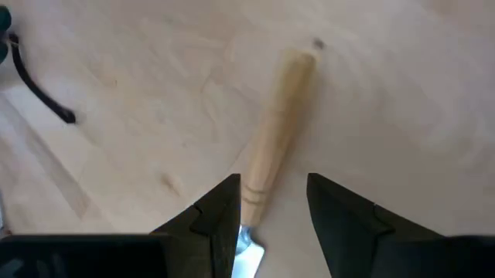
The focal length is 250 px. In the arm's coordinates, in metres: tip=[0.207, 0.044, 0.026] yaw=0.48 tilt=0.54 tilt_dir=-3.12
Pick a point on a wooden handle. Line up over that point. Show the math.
Wooden handle: pixel (275, 139)
Going straight down, the gripper lands at: (293, 169)
Error right in the picture ≈ -0.008 m
Error up in the picture ≈ 0.015 m
Picture right, in the arm's axes = (cos(yaw), sin(yaw)) = (cos(0.48), sin(0.48)) = (0.887, 0.462)
Picture up, in the arm's axes = (-sin(yaw), cos(yaw)) = (-0.462, 0.887)
Move = error right * picture right + error up * picture up = -0.008 * (0.887, 0.462) + 0.015 * (-0.462, 0.887) = (-0.014, 0.010) m
Target = tip + move = (0.207, 0.044) + (-0.014, 0.010) = (0.193, 0.054) m
Distance to move = sqrt((-0.014)^2 + 0.010^2) = 0.017 m
Lined up already (within 0.02 m)? 0.017 < 0.02, so yes
